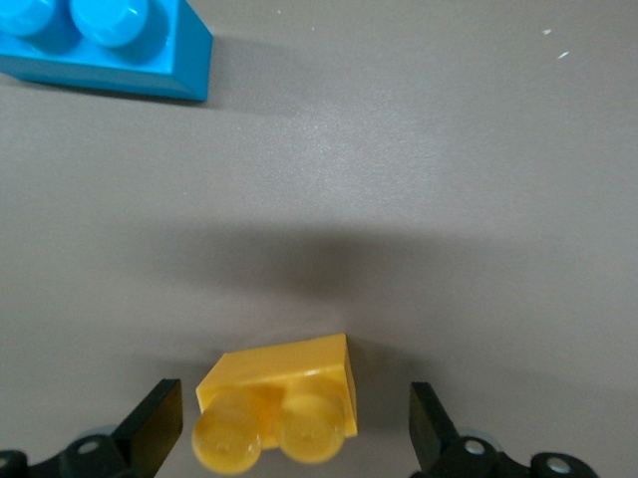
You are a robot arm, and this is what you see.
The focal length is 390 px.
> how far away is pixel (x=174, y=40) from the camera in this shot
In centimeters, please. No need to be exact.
The depth is 14 centimeters.
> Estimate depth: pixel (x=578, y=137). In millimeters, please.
I'd estimate 173 millimeters.
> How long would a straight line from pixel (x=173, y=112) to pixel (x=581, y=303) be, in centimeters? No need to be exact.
It's about 21 centimeters.
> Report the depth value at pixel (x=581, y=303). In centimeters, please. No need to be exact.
Roughly 18 centimeters.
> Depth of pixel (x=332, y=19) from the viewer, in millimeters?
Approximately 173 millimeters.
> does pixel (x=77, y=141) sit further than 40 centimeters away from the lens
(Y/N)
N
